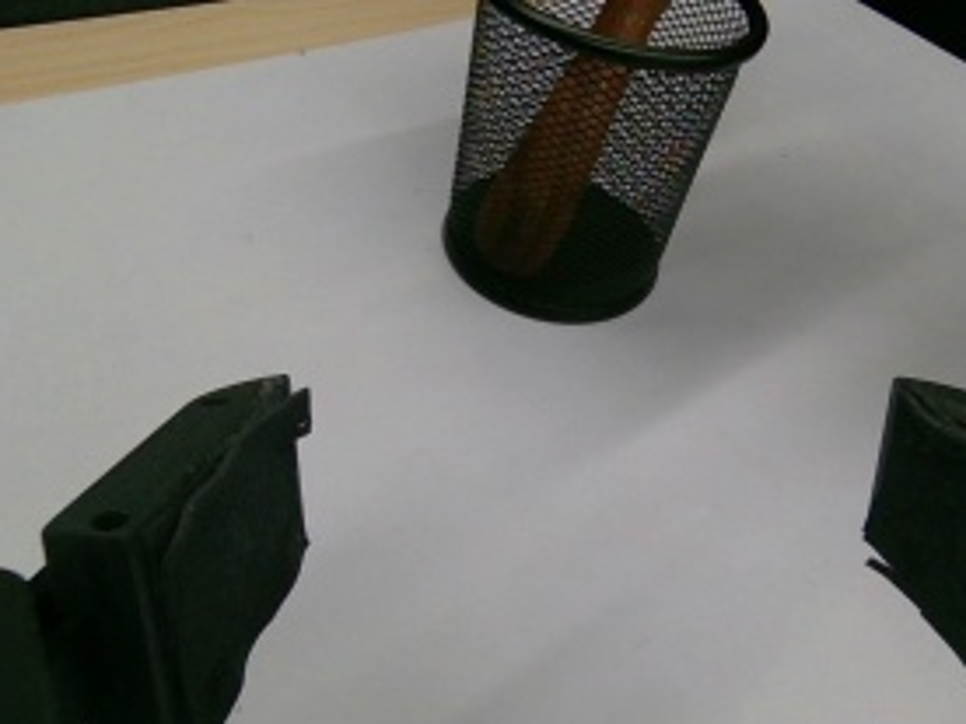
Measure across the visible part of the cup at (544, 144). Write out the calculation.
True size ≈ 7.6 cm
Edge pixels: (458, 132), (694, 167)
Size in pixels = √((694 − 458)² + (167 − 132)²) = 239 px
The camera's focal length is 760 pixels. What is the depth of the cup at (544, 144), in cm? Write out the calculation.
Depth = focal length × true size / size in pixels = 760 × 7.6 / 239 = 24.2 cm
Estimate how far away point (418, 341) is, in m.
0.250
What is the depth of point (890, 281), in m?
0.322
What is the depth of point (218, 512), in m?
0.076
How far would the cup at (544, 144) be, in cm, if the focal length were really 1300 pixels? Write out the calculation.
Depth = focal length × true size / size in pixels = 1300 × 7.6 / 239 = 41.3 cm
